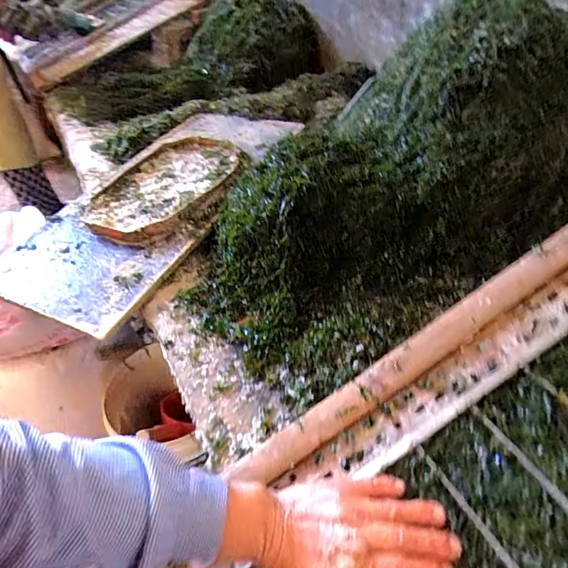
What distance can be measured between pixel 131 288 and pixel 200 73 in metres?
1.080

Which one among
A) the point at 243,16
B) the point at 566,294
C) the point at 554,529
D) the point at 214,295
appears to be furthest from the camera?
the point at 243,16

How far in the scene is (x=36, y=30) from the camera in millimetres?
1655

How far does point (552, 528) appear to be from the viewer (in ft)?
1.010

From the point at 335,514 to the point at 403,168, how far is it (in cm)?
57.0

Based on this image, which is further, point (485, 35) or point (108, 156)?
point (108, 156)

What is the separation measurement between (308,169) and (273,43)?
107.9cm

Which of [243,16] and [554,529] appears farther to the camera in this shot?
[243,16]

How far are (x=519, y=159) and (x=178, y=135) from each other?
787 millimetres

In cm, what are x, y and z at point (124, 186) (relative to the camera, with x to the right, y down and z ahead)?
(-34.4, -21.0, 87.1)

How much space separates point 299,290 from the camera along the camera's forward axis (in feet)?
2.071

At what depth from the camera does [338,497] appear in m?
0.337

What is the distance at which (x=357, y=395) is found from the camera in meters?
0.434

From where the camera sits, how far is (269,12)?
1.507m

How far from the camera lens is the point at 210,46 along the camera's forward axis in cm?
160.7

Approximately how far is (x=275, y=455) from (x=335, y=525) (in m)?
0.113

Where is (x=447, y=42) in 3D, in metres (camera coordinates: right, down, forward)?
(0.299, -0.441, 0.740)

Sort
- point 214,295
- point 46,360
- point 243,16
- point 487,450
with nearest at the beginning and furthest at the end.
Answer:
point 487,450, point 214,295, point 46,360, point 243,16

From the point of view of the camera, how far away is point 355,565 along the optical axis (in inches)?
11.97

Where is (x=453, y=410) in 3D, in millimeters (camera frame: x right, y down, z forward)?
(159, 119, 379)

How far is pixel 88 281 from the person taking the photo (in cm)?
69.3

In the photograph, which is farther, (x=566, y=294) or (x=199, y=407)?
(x=199, y=407)

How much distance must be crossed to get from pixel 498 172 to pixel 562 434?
469 millimetres
